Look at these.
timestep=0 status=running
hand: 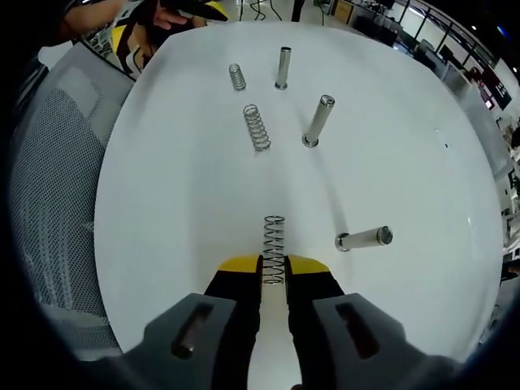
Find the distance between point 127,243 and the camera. Approx. 11.7 cm
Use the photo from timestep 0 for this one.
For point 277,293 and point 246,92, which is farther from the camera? Point 246,92
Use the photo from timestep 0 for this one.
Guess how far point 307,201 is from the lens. Approx. 14.9 cm
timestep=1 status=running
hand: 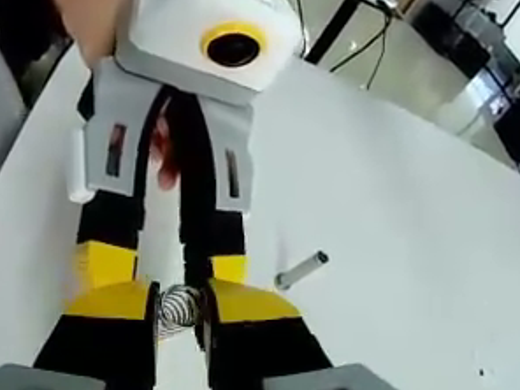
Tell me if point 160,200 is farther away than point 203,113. Yes
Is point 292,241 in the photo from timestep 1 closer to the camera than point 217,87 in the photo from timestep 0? No
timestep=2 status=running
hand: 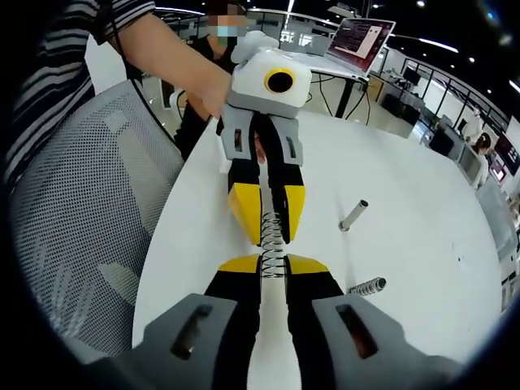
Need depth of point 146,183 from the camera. Approx. 20.0 cm
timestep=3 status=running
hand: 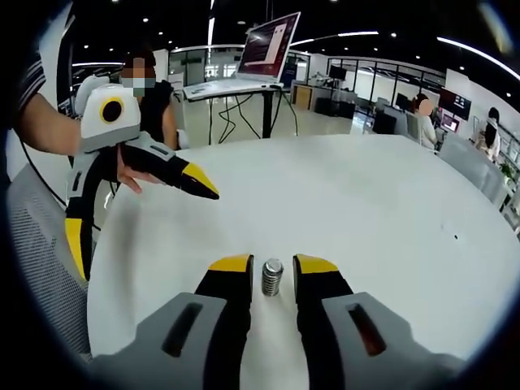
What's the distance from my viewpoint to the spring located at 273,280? Approx. 12.0 cm
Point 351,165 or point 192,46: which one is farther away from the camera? Point 192,46
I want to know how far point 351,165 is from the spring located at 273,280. Approx. 38.7 cm
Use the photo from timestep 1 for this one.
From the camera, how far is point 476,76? Approx. 424.0 cm
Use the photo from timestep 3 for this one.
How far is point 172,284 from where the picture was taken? Approx. 13.9 cm
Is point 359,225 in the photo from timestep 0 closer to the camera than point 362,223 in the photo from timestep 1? Yes
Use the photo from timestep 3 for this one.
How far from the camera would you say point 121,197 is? Approx. 24.1 cm
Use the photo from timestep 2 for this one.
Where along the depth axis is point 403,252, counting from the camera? Approx. 20.4 cm
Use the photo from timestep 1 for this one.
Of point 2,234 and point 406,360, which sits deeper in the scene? Point 406,360
